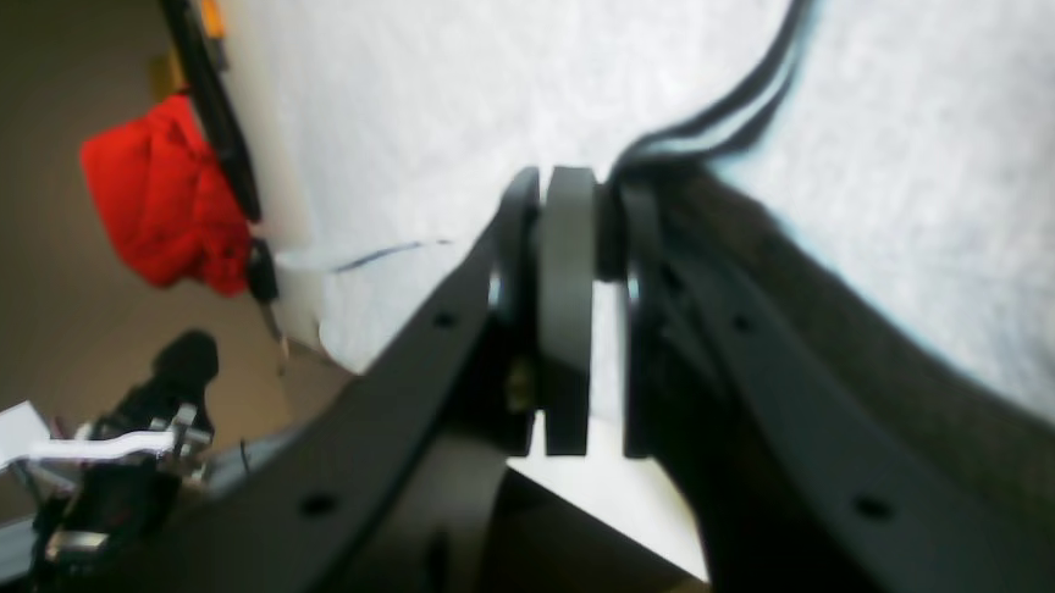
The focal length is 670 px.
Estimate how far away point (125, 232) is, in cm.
184.8
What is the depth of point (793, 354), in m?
0.078
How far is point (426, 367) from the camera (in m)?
0.076
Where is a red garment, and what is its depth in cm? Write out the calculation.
Location: (171, 215)
Opposite edges: (126, 123), (204, 282)
Size in pixels = √((204 - 126)² + (282 - 123)²) = 177 px
True size ≈ 48.9 cm
Depth = focal length · true size / size in pixels = 670 · 48.9 / 177 = 185.1 cm
